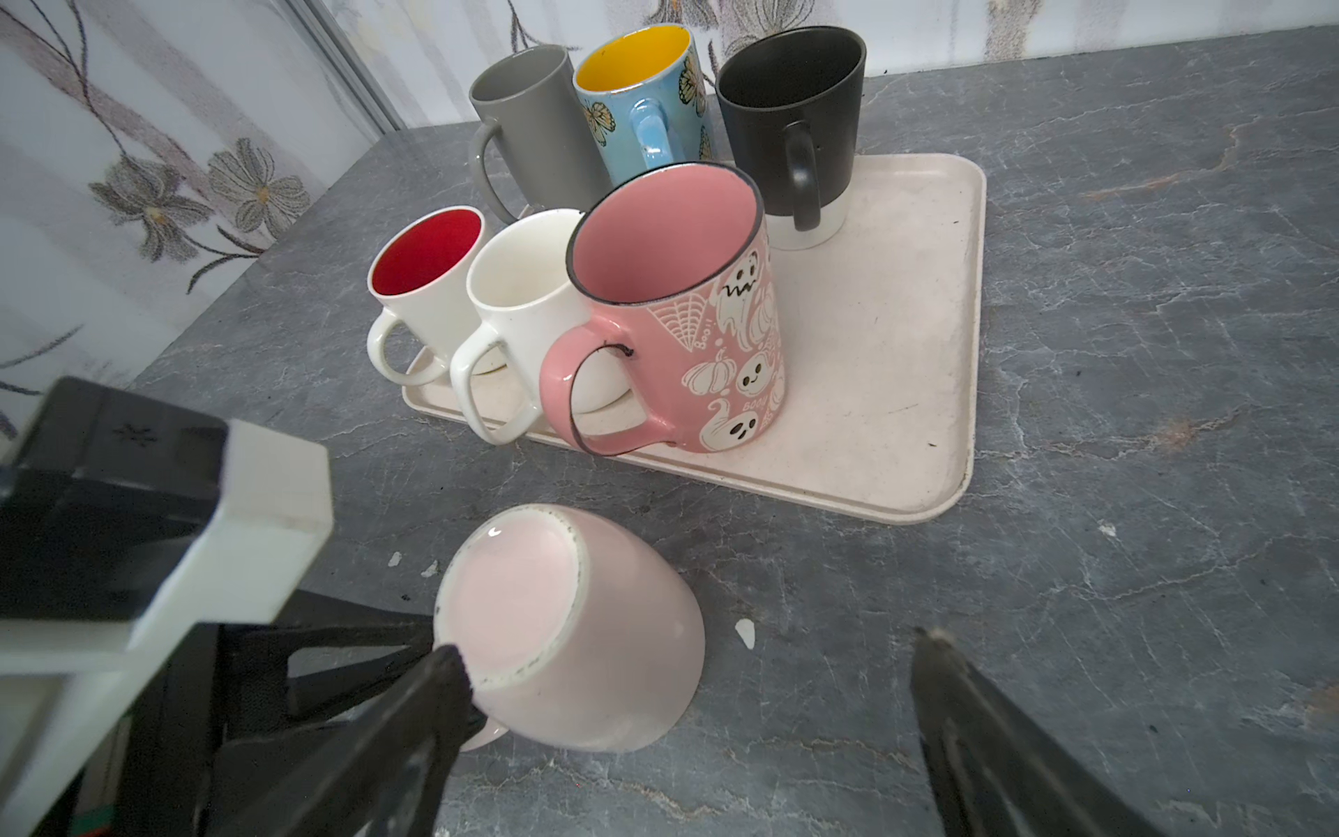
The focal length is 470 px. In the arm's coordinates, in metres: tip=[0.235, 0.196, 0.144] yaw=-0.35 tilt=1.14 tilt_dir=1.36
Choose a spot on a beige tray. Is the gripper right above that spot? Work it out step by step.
Beige tray: at (867, 443)
Where the gripper would land: (775, 730)
Gap right in the picture ≈ 0.064 m
Gap up in the picture ≈ 0.118 m
Picture right, in the arm's axes = (cos(yaw), sin(yaw)) = (cos(-0.35), sin(-0.35)) = (0.939, -0.343)
Picture up, in the arm's axes = (-sin(yaw), cos(yaw)) = (0.343, 0.939)
Move = gap right * picture right + gap up * picture up = 0.064 * (0.939, -0.343) + 0.118 * (0.343, 0.939) = (0.101, 0.089) m
Goal = tip + move = (0.235, 0.196) + (0.101, 0.089) = (0.336, 0.285) m
Distance to move = sqrt(0.101^2 + 0.089^2) = 0.135 m
Lined up (within 0.02 m)? 0.135 >= 0.02, so no
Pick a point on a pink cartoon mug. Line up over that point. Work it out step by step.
Pink cartoon mug: at (667, 248)
Where the gripper would land: (775, 730)
Gap right in the picture ≈ -0.018 m
Gap up in the picture ≈ 0.187 m
Picture right, in the arm's axes = (cos(yaw), sin(yaw)) = (cos(-0.35), sin(-0.35)) = (0.939, -0.343)
Picture up, in the arm's axes = (-sin(yaw), cos(yaw)) = (0.343, 0.939)
Move = gap right * picture right + gap up * picture up = -0.018 * (0.939, -0.343) + 0.187 * (0.343, 0.939) = (0.047, 0.182) m
Goal = tip + move = (0.235, 0.196) + (0.047, 0.182) = (0.282, 0.378) m
Distance to move = sqrt(0.047^2 + 0.182^2) = 0.188 m
Lined up before moving (within 0.02 m)? 0.188 >= 0.02, so no
